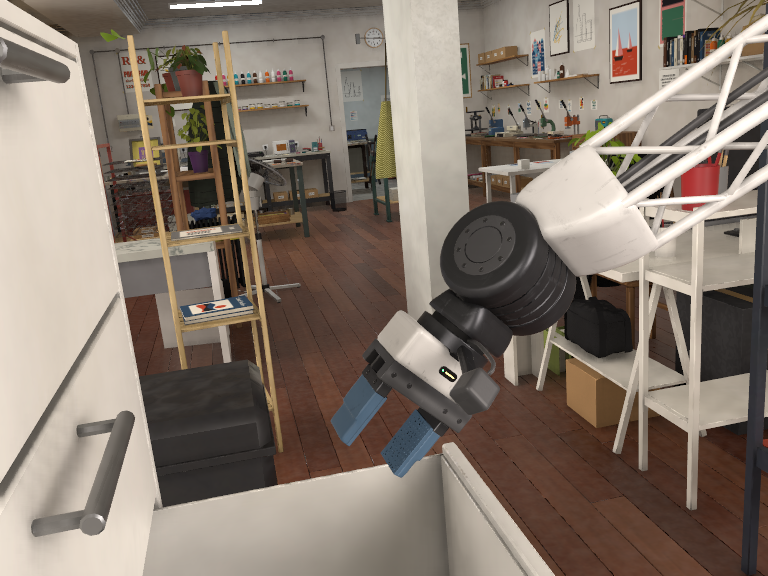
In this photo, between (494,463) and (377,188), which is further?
(377,188)

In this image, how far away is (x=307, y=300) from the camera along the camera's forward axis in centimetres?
538.8

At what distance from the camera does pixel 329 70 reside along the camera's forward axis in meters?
10.800

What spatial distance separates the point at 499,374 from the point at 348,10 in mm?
8511

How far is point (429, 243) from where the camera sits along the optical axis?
3.932m

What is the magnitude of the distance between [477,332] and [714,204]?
0.213 metres

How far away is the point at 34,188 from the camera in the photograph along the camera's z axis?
1.272 feet

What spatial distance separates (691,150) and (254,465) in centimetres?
85.2

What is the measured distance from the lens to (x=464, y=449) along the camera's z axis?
282.8cm

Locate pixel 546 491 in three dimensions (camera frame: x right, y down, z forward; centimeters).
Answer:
(57.8, 72.4, 247.3)

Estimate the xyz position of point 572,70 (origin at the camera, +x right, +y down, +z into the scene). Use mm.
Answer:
(2347, -2709, 8661)

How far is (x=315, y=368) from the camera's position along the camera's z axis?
12.796ft

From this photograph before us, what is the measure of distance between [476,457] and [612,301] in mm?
2305

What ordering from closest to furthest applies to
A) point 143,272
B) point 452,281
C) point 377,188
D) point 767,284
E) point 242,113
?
1. point 452,281
2. point 767,284
3. point 143,272
4. point 242,113
5. point 377,188

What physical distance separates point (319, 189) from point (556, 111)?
392.6cm

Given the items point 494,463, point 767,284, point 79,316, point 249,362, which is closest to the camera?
point 79,316

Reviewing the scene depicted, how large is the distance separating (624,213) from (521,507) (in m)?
2.055

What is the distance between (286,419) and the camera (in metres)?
3.265

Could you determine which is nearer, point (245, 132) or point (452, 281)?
point (452, 281)

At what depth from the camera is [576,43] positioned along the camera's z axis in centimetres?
847.7

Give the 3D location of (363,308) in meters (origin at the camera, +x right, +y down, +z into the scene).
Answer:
(-0.148, 0.148, 5.025)

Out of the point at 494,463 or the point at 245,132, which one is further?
the point at 245,132

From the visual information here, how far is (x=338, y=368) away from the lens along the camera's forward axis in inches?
152.31
